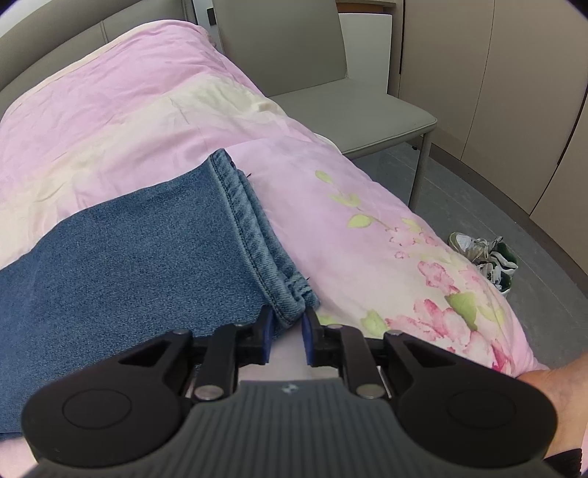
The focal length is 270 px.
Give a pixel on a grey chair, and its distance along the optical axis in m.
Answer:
(331, 96), 0.728 m

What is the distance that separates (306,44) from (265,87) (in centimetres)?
19.7

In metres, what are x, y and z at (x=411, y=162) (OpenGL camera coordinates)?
(0.585, 0.414, -1.218)

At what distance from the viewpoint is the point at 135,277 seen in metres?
0.193

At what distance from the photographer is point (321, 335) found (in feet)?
0.315

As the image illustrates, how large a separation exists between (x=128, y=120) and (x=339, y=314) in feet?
1.358

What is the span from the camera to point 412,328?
0.150 metres

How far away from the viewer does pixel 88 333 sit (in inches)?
6.36

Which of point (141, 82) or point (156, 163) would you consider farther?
point (141, 82)

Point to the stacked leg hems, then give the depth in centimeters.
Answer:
[254, 235], 18.6 centimeters

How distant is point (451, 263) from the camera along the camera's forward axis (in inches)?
8.18

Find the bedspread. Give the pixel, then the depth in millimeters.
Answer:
(349, 235), 205 millimeters

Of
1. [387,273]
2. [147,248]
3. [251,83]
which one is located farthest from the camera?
[251,83]

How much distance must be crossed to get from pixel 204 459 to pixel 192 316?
150 millimetres

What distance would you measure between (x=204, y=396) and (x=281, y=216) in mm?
171

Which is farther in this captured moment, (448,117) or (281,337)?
(448,117)

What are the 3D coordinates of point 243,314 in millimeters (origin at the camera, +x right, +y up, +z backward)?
(-31, -44, -170)

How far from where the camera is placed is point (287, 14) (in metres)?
0.587

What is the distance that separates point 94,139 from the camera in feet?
1.141

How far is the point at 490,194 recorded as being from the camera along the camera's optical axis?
1008mm
